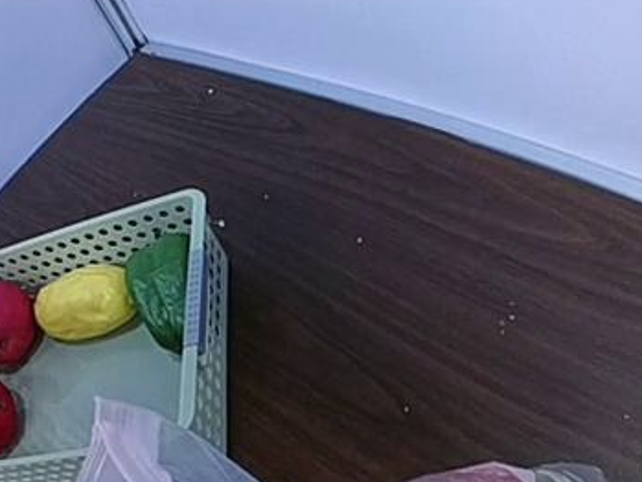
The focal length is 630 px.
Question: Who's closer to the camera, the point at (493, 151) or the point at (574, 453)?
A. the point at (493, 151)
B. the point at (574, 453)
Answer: B. the point at (574, 453)

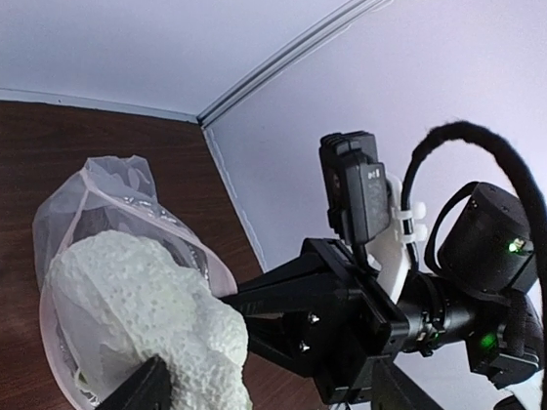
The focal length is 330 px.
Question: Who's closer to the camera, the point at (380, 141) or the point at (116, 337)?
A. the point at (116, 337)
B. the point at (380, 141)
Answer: A. the point at (116, 337)

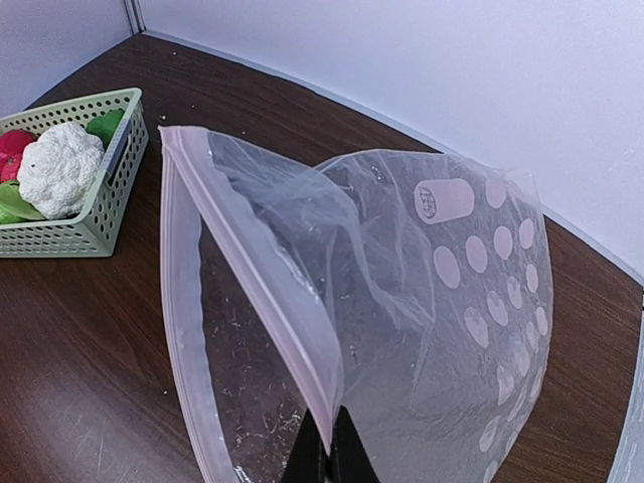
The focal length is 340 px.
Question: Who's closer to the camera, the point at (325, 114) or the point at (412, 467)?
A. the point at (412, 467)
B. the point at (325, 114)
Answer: A. the point at (412, 467)

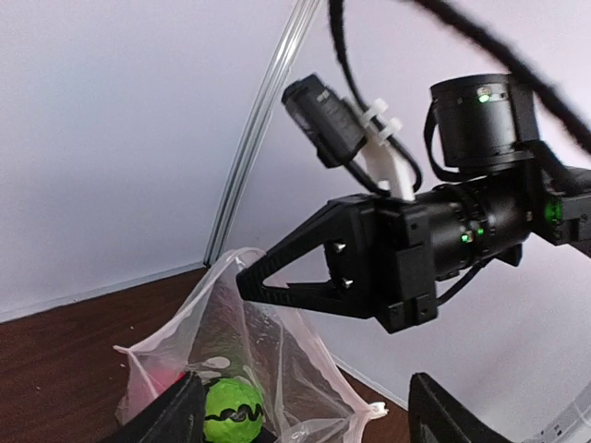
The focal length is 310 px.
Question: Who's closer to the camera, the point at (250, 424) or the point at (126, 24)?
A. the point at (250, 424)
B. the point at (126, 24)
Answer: A. the point at (250, 424)

